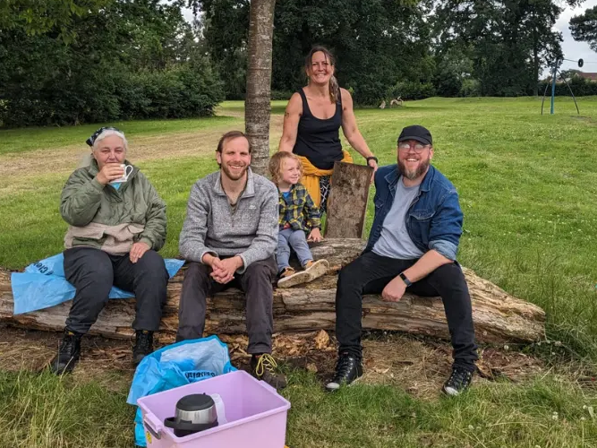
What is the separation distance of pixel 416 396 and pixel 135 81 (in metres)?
31.5

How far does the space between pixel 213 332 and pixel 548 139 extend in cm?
1461

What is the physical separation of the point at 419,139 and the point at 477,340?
5.05 ft

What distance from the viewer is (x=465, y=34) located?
51.2 m

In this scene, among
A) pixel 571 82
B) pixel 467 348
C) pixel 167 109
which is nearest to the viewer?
pixel 467 348

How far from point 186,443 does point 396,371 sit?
188 centimetres

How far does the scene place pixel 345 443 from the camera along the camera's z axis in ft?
10.7

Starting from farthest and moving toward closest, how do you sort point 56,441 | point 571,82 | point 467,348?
point 571,82 → point 467,348 → point 56,441

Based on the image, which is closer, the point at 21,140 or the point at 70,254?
the point at 70,254

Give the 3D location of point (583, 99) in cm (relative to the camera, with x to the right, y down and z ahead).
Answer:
(1822, -799, 3942)

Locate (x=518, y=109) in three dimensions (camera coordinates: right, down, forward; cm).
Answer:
(1013, -525, 2838)

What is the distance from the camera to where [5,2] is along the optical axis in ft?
21.0

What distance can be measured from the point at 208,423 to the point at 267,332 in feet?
3.82

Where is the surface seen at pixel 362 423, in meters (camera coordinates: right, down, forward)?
(0.36, 1.10, 3.44)

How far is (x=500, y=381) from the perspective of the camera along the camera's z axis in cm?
399

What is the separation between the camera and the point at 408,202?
4211mm

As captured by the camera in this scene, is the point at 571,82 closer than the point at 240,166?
No

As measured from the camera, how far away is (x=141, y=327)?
4.02 meters

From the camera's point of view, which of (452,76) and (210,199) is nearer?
(210,199)

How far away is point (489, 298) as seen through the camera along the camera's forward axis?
460 cm

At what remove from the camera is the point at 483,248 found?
742cm

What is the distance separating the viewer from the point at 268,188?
14.2 ft

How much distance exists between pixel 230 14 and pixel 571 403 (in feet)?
103
